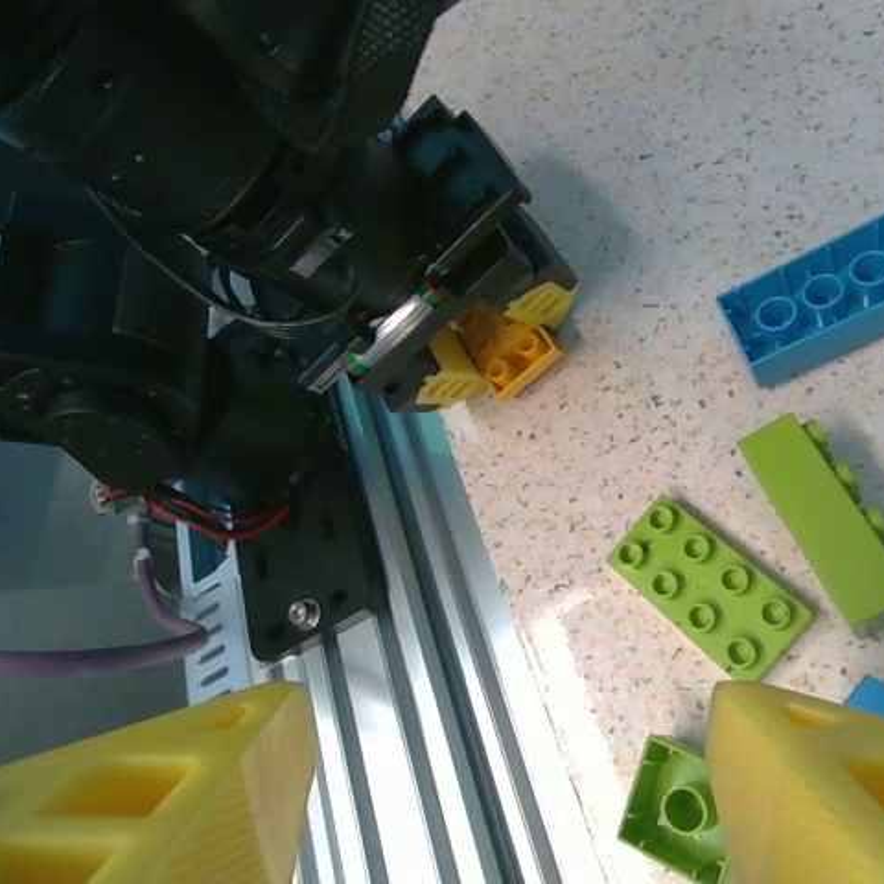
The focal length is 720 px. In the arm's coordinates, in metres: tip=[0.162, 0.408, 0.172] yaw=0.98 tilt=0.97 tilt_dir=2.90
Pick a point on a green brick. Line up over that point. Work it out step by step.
Green brick: at (702, 584)
Where the gripper would land: (740, 752)
Offset right in the picture: about -0.003 m
Offset up in the picture: about 0.051 m
Picture right, in the arm's axes = (cos(yaw), sin(yaw)) = (cos(0.98), sin(0.98)) = (0.557, 0.830)
Picture up, in the arm's axes = (-sin(yaw), cos(yaw)) = (-0.830, 0.557)
Move = offset right * picture right + offset up * picture up = -0.003 * (0.557, 0.830) + 0.051 * (-0.830, 0.557) = (-0.044, 0.026) m
New position = tip + move = (0.162, 0.408) + (-0.044, 0.026) = (0.118, 0.434) m
Distance to move = sqrt((-0.044)^2 + 0.026^2) = 0.051 m
Lined up before moving (within 0.02 m)? 0.051 >= 0.02, so no
